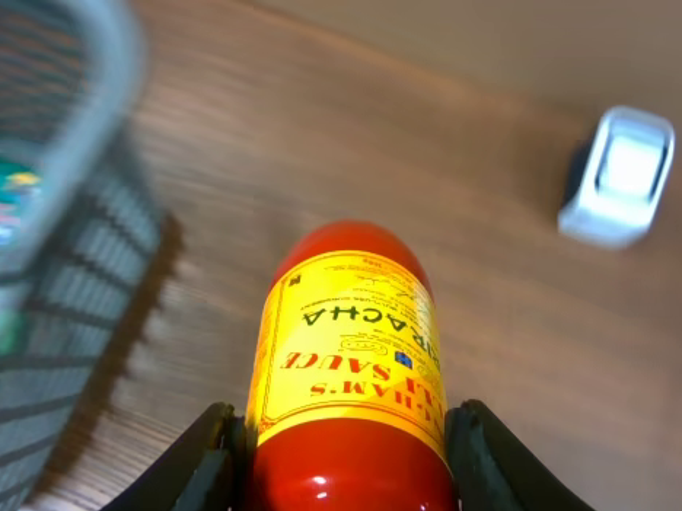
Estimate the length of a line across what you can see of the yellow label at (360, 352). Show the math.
True span ≈ 4.1 cm
Endpoints: (258, 344), (438, 359)
Span in pixels = √((438 - 258)² + (359 - 344)²) = 181 px
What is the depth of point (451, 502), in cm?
8.1
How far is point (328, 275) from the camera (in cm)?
11.0
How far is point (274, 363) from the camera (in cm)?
9.9
